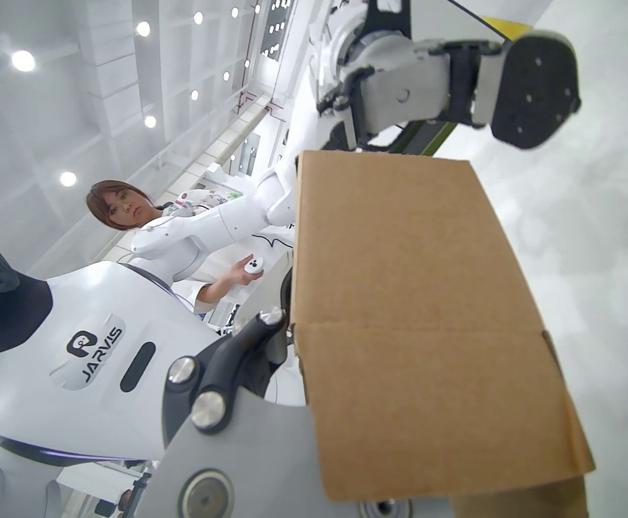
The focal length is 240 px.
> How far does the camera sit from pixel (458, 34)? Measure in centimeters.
Pixel (458, 34) sits about 93 cm away.
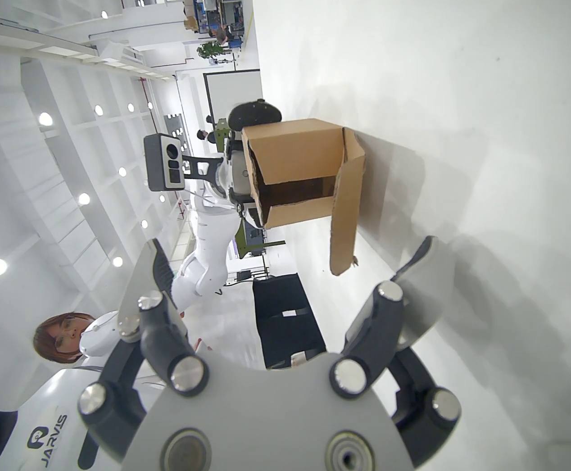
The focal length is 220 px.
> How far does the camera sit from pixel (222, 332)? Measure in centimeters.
Pixel (222, 332) sits about 81 cm away.
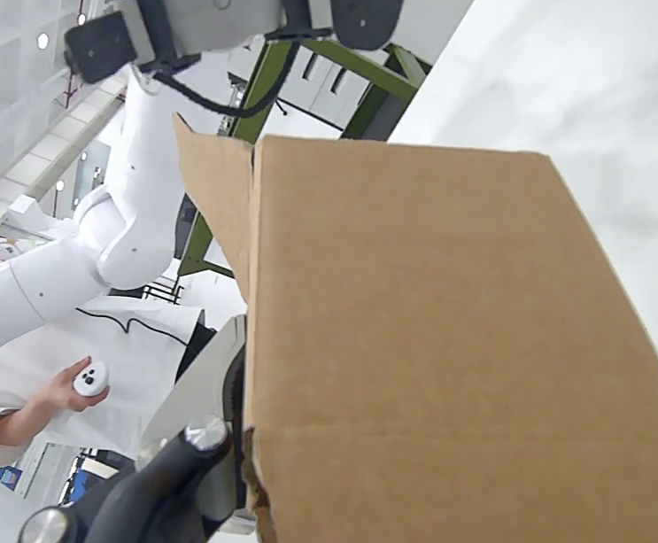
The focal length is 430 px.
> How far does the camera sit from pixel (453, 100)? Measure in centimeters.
Pixel (453, 100) sits about 47 cm away.
